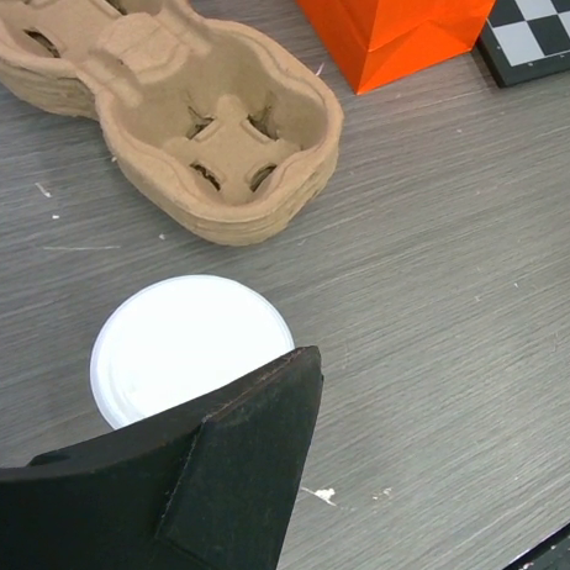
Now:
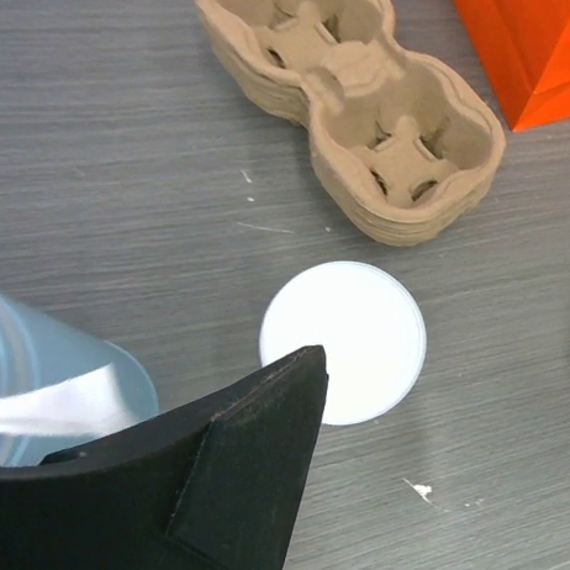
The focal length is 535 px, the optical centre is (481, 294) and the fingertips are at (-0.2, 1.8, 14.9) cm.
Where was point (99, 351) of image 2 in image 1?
out of view
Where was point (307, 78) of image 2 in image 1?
[86, 65]
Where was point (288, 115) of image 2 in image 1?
[74, 112]
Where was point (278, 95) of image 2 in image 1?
[52, 90]
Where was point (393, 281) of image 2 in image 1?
[244, 288]
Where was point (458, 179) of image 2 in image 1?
[295, 163]
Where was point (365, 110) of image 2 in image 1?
[171, 96]
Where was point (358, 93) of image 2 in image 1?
[155, 77]
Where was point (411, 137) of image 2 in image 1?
[237, 119]
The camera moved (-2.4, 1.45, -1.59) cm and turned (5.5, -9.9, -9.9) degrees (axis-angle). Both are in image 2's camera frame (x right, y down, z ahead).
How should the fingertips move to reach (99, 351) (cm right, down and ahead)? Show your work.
In image 1: out of view, so can't triangulate
Estimated depth ≈ 27.8 cm
Right of the camera ≈ -20.2 cm
Down from the camera ≈ 3.0 cm
Offset = (right, down, depth) - fingertips = (-20.2, 3.0, 27.8) - (-0.2, 1.8, 14.9) = (-20.0, 1.2, 12.9) cm
Between the fingers? no
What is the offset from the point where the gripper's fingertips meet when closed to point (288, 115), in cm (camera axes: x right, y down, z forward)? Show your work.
In image 1: (74, 112)
Lens distortion: small
Corrected for the turn = (74, 112) rotated by (-5.5, 9.9, 9.9) degrees = (240, 131)
Disparity in x = 240 - 288 = -48 px
Pixels from centre = 240 - 481 = -241 px
Depth = (focal length · move right - pixels from centre · move ahead) / disparity = (535 · (-2.4) - (-241) · (-1.59)) / (-48) = (-1284 - 383.19) / (-48) = -1667.19 / (-48) = 34.7 cm
Right of the camera ≈ -12.6 cm
Down from the camera ≈ -11.7 cm
Offset = (right, down, depth) - fingertips = (-12.6, -11.7, 34.7) - (-0.2, 1.8, 14.9) = (-12.4, -13.5, 19.8) cm
Between the fingers? no
